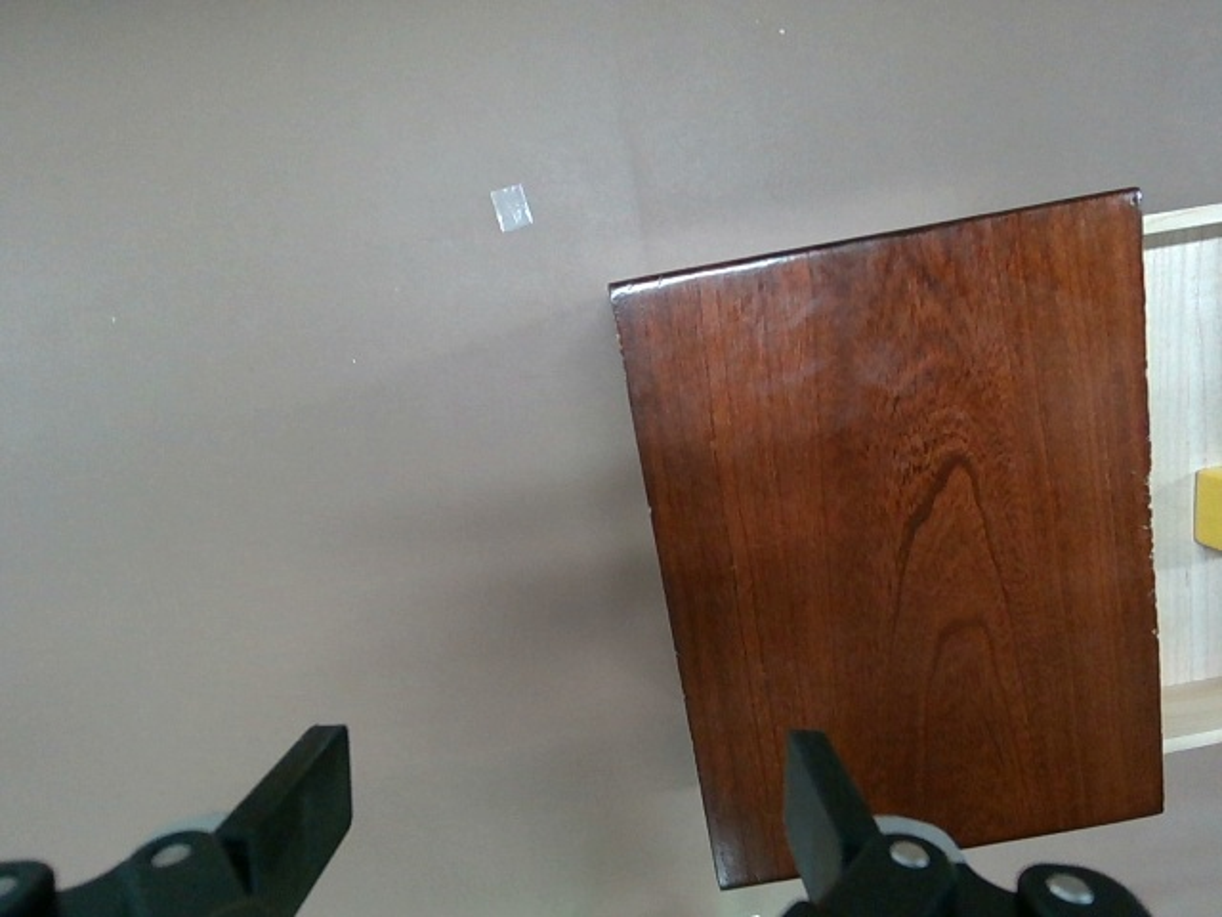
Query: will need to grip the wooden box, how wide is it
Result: 25.1 centimeters
